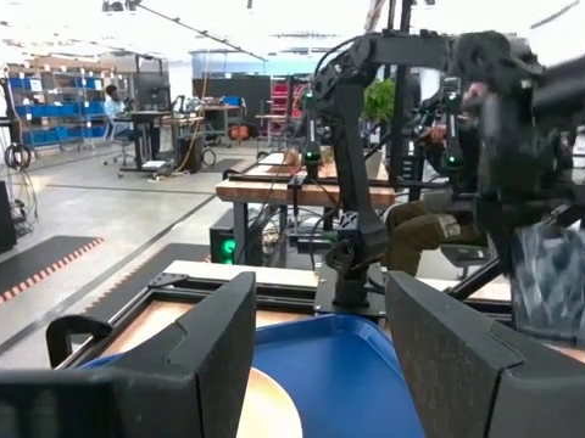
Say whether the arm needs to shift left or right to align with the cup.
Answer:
right
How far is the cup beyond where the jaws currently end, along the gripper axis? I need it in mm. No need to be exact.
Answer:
258
